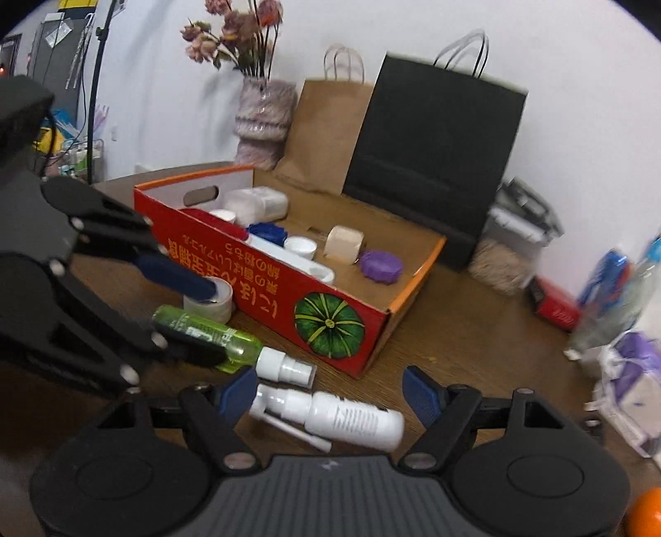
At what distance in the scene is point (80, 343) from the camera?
0.302 ft

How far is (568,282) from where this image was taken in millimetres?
464

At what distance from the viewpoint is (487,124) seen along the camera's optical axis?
0.364 meters

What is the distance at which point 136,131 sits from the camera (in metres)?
1.074

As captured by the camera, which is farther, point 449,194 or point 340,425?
point 449,194

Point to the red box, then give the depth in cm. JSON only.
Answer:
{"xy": [263, 285], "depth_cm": 24.4}

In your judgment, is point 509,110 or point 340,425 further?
point 509,110

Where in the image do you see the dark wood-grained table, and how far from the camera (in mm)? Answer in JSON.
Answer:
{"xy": [455, 331], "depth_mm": 333}

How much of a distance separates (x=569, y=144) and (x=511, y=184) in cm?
16.8

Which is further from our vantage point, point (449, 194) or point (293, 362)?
point (449, 194)

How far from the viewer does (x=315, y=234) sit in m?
0.457

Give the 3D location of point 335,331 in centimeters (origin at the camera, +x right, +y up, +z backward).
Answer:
(0.3, -2.5, -22.7)

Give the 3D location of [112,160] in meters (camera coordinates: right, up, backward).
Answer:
(-1.272, 0.800, -1.316)

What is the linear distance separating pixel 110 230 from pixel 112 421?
0.410 ft

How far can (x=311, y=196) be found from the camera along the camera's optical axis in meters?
0.444

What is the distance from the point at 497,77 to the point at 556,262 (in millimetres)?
367

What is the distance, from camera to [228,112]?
2.493 feet

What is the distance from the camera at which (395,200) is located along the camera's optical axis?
496mm

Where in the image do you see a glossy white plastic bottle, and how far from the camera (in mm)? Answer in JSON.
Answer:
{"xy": [351, 417], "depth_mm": 180}

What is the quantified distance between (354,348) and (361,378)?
35 millimetres
